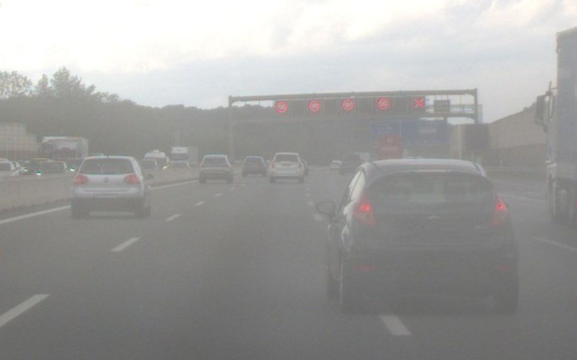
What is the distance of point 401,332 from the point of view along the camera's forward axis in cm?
2074

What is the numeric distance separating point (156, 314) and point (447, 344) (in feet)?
14.4

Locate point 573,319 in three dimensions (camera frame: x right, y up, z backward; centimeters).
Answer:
(260, -127, -2222)

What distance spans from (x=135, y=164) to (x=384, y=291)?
34.7 m

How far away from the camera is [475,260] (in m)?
20.9

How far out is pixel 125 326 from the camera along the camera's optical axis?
21.0 meters

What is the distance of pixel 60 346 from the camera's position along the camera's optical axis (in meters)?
19.1

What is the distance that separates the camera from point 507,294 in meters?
21.0

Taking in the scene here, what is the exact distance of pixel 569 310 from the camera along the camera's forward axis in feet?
77.4

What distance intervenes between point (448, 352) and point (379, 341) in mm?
1556

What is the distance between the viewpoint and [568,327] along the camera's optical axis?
21.3m

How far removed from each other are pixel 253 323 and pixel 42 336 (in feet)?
8.19

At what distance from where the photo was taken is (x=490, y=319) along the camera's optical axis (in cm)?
2218

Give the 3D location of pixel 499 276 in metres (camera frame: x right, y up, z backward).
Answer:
(1.82, -0.82, -20.99)

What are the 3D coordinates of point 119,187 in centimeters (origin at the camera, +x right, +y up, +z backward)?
(-385, -17, -5544)

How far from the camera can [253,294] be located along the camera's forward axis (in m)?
25.9

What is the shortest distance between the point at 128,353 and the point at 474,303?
13.9ft

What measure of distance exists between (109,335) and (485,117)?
12.5 ft
